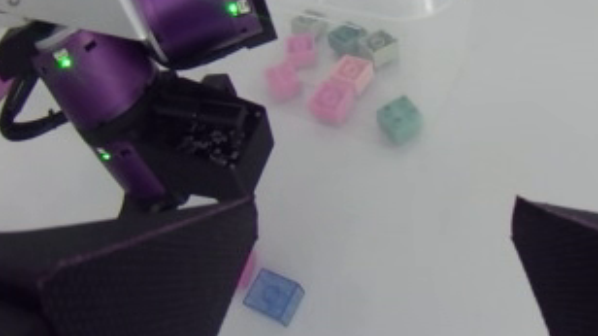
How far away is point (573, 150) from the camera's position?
331 mm

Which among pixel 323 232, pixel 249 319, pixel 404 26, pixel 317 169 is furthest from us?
pixel 317 169

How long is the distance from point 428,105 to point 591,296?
314 mm

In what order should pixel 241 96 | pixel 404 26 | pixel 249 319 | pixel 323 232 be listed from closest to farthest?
pixel 404 26, pixel 249 319, pixel 323 232, pixel 241 96

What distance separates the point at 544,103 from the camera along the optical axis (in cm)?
36.7

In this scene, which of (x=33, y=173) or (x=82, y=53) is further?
(x=33, y=173)

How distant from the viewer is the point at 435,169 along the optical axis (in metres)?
0.36

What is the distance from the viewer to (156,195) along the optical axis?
0.808 ft

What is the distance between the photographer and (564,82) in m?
0.38

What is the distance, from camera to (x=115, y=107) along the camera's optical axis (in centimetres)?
21.1

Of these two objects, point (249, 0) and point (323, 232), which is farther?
point (323, 232)

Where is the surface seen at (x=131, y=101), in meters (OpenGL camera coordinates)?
(-0.087, 0.030, -0.215)

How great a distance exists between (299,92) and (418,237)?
0.17 meters

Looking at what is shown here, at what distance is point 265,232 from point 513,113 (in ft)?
0.81

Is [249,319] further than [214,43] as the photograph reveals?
Yes

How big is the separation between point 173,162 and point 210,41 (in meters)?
0.06

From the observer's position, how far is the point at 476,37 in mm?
442

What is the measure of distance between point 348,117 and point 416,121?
0.06 m

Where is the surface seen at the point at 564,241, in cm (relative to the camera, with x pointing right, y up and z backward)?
(5.1, -1.6, -7.5)

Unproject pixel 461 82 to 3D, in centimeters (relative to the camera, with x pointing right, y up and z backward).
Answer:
(15.9, 8.3, -40.9)

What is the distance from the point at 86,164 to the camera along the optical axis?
18.37 inches

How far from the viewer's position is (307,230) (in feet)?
1.17

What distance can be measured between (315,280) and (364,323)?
0.165 feet
